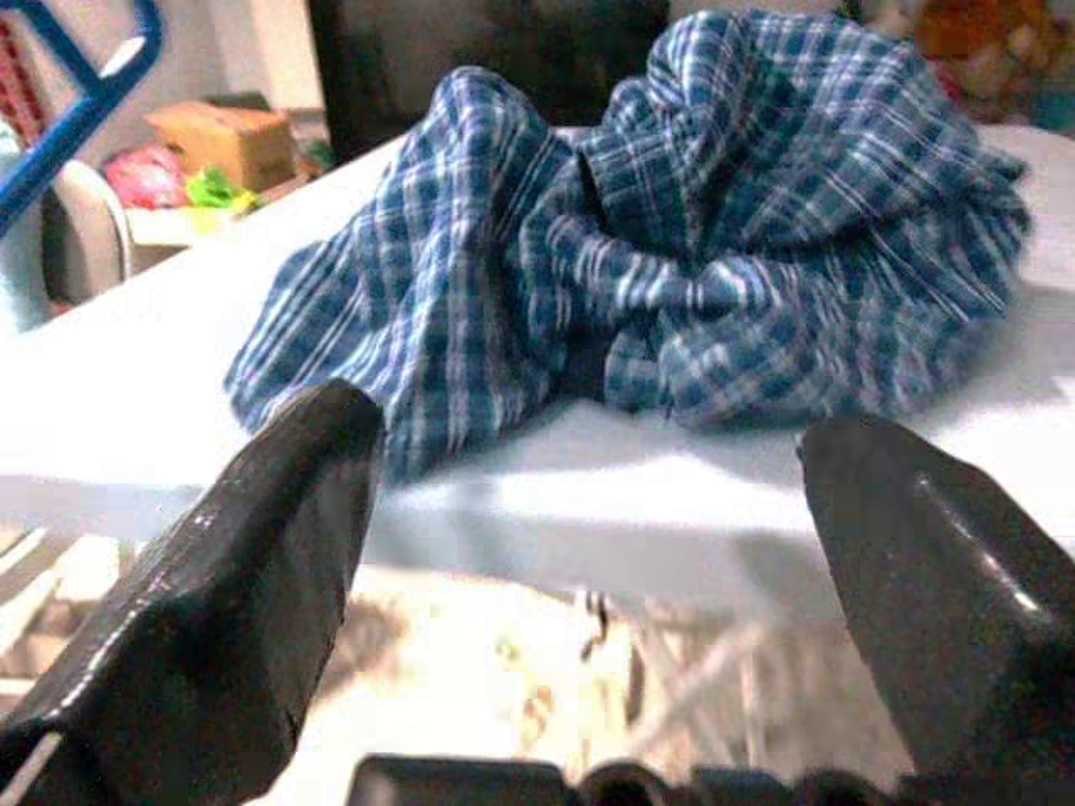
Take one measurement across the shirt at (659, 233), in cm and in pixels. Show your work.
True size ≈ 29.6 cm
Edges: (273, 285), (1017, 186)
Apparent size = √((1017 - 273)² + (285 - 186)²) = 751 px
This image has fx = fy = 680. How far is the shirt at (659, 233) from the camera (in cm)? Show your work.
Depth = focal length · true size / apparent size = 680 · 29.6 / 751 = 26.8 cm
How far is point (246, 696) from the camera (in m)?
0.064
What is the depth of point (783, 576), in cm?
19.6
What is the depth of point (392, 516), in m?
0.213
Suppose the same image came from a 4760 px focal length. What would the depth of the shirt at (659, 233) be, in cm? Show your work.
Depth = focal length · true size / apparent size = 4760 · 29.6 / 751 = 187.6 cm
